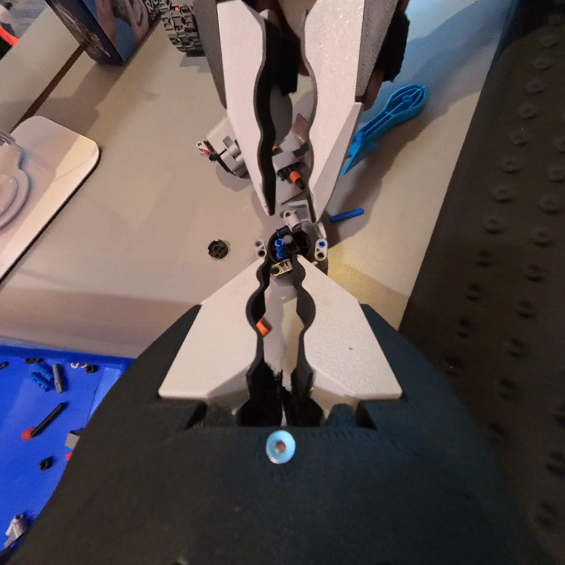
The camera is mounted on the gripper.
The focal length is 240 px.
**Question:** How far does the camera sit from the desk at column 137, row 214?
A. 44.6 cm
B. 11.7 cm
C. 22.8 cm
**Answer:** C. 22.8 cm

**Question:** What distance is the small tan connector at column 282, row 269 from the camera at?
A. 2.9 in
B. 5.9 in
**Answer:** B. 5.9 in

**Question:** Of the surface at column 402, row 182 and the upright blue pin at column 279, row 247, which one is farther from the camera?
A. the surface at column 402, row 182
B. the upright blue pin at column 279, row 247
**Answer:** A. the surface at column 402, row 182

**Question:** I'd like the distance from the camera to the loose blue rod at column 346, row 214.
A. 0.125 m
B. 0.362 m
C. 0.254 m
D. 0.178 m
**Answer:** D. 0.178 m

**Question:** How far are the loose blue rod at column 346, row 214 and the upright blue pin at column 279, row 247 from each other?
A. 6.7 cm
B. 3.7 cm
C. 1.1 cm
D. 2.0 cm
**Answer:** A. 6.7 cm

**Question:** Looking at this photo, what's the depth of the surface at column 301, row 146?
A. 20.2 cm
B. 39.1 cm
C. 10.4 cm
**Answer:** A. 20.2 cm

